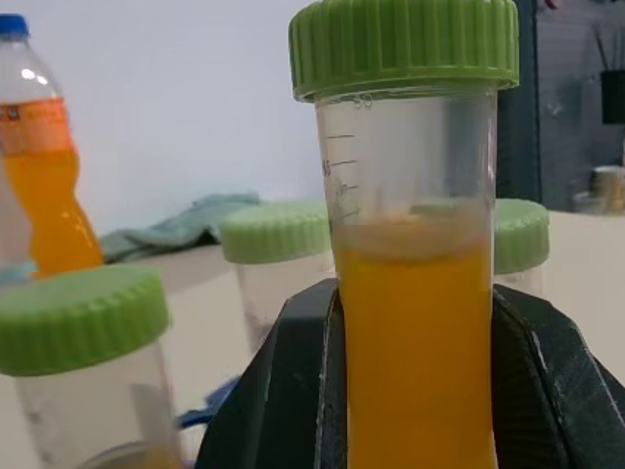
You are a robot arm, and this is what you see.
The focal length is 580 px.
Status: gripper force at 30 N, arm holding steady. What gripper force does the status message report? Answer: 30 N
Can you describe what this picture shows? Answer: A black gripper holds a clear, green-capped container of orange liquid, with similar containers and a drink bottle on a pale table behind it.
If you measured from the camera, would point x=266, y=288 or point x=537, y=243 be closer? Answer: Point x=537, y=243
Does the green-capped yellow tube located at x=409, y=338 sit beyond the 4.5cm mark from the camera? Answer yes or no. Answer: Yes
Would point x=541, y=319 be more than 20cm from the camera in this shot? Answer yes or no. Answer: No
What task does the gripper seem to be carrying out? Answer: It seems to be picking up or moving a capped container of liquid.
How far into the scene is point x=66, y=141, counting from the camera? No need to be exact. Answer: 56cm
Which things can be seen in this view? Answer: Green-capped containers, a drink bottle, a greenish cloth, a table, a wall and black gripper fingers
